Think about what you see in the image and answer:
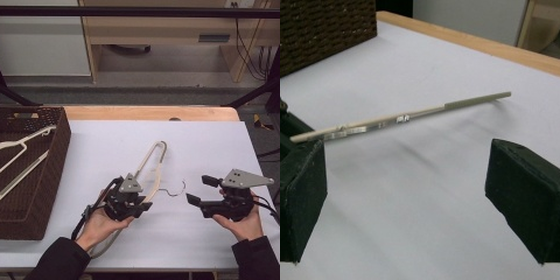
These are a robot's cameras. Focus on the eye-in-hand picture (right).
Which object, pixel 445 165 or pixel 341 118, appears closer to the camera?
pixel 445 165

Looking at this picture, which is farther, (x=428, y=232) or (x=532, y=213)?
(x=428, y=232)

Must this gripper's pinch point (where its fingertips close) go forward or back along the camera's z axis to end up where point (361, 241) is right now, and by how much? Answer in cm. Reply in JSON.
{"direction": "forward", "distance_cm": 9.7}

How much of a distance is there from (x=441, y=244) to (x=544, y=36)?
1740 millimetres

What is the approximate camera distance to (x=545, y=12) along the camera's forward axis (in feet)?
4.333

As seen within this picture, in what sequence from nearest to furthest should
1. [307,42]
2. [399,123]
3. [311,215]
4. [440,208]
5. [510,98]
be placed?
[311,215]
[440,208]
[399,123]
[510,98]
[307,42]

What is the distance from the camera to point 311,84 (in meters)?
0.387

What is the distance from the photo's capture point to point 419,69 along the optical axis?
419 mm

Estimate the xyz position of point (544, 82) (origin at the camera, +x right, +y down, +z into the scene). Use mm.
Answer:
(174, -82, 387)

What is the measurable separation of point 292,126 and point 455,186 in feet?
0.531

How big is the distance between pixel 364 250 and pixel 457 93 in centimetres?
24.6

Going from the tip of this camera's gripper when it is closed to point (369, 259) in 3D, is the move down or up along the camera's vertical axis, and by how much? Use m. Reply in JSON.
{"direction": "down", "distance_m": 0.088}

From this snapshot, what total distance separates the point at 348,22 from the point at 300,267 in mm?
413

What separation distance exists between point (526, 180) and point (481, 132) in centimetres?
22.7

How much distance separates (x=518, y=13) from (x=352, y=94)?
128.1 cm

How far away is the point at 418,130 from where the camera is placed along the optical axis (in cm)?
31.2

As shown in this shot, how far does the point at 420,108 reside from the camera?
343mm

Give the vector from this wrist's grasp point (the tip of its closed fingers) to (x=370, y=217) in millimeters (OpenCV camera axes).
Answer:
(-38, 62, 114)

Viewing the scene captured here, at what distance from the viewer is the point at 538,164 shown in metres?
0.089

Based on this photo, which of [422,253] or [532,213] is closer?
[532,213]

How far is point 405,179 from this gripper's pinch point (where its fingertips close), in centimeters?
14.9

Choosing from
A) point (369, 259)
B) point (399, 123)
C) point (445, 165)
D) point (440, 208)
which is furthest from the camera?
point (399, 123)

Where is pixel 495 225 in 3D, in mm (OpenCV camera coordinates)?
(63, 73, 226)

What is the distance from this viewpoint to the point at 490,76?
1.312 ft

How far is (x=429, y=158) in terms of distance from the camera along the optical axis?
28.0 cm

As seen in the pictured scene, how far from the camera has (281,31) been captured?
36.8 centimetres

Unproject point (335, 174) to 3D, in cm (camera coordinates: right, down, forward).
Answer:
(-9.0, 3.7, 26.0)
